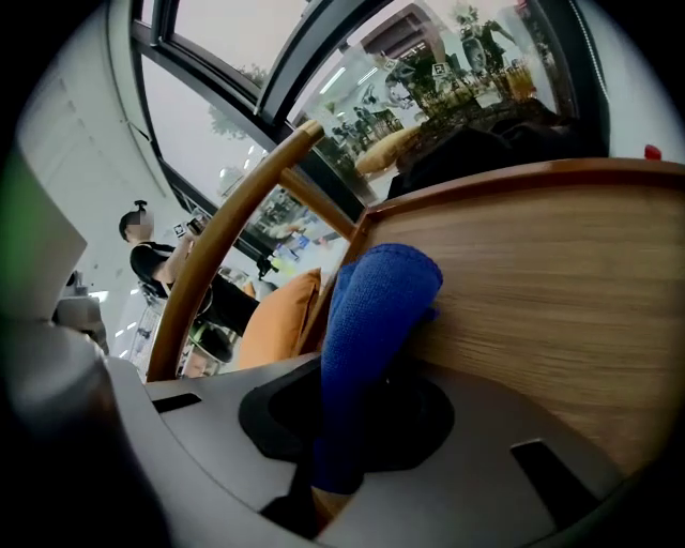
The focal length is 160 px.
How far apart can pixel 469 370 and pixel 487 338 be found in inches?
0.75

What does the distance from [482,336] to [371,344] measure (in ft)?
0.20

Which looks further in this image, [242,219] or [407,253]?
[242,219]

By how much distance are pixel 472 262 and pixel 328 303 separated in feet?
0.42

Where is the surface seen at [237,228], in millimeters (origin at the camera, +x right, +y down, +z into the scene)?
(-94, -36, 116)

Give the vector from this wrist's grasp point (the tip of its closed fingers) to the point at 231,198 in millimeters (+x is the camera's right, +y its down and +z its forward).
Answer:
(-93, -115, 6)

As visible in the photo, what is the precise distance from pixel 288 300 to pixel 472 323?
0.52 metres

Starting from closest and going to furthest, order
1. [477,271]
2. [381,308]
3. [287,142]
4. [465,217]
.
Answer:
[381,308] < [477,271] < [465,217] < [287,142]

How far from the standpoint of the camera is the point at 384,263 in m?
0.07

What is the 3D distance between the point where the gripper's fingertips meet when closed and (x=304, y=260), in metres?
1.11

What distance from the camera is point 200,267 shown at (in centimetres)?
9.9

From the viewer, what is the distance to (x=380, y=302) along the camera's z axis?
0.06 m

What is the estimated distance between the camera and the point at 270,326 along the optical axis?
0.48 meters

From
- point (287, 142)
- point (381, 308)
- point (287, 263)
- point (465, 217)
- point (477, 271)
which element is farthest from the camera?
point (287, 263)

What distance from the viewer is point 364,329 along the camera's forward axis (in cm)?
6.3

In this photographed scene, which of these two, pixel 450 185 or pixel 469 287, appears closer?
pixel 469 287

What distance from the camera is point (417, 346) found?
91 millimetres

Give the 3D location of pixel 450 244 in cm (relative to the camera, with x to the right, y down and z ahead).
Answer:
(7.3, -2.0, 10.7)

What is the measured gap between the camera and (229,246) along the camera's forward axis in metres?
0.12

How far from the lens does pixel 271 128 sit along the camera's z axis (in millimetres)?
451

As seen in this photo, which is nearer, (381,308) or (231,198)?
(381,308)

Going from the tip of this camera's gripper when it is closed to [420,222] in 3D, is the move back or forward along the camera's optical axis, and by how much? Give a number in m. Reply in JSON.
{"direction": "forward", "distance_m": 0.032}

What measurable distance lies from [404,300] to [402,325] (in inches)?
0.43

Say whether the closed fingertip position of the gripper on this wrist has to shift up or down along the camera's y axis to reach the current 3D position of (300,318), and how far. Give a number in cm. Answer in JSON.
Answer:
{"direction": "down", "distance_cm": 8.3}

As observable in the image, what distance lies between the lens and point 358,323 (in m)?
0.06

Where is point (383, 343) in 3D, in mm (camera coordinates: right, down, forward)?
(14, 29, 62)

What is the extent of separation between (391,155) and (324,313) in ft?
3.83
